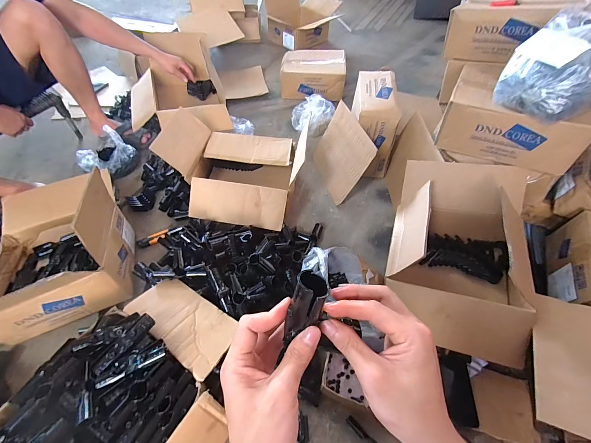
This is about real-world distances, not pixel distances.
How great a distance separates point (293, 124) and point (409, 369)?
3.882ft

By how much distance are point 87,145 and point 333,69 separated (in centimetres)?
125.2

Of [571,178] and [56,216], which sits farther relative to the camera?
[56,216]

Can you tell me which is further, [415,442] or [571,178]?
[571,178]

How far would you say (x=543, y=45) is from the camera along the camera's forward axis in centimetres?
62.5

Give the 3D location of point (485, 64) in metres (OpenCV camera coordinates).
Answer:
(0.589, -0.485, 0.863)

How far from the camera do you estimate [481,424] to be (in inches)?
25.16

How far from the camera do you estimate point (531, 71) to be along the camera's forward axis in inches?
24.91

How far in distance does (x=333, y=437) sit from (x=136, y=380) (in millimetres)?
438

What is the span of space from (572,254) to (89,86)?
1654 mm

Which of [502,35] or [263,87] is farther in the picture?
[263,87]

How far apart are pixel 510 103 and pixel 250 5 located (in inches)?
72.51

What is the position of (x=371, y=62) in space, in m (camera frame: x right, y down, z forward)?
(0.533, -1.115, 1.953)

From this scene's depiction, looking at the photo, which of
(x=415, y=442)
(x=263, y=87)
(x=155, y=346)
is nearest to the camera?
(x=415, y=442)

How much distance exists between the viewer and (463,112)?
2.380ft

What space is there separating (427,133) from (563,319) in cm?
61.0

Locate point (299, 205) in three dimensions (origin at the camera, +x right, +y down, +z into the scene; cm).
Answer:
(1.6, -5.9, 105.5)

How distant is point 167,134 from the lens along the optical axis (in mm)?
907

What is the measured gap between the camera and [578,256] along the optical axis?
693 millimetres

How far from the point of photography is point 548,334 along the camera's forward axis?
571 mm

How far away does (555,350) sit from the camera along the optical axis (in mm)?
553

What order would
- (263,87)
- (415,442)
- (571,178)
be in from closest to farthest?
(415,442), (571,178), (263,87)

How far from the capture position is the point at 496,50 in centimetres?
85.2
